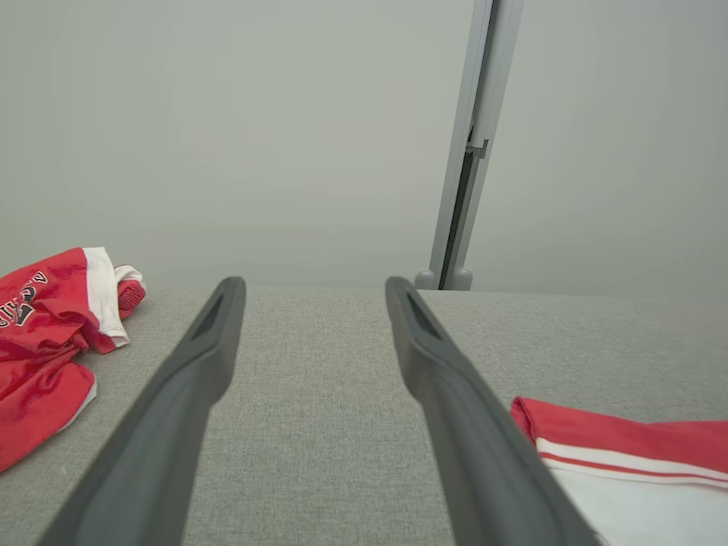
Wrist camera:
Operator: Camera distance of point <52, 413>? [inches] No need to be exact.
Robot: That's 9 inches.
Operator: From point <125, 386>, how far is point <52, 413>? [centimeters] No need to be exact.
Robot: 5 centimeters
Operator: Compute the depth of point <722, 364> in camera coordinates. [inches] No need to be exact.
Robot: That's 14 inches.
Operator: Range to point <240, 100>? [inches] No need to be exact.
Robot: Roughly 23 inches from the viewpoint.
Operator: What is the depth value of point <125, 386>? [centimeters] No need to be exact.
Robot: Depth: 26 centimeters.
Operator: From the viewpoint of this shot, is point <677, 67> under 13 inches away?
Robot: no
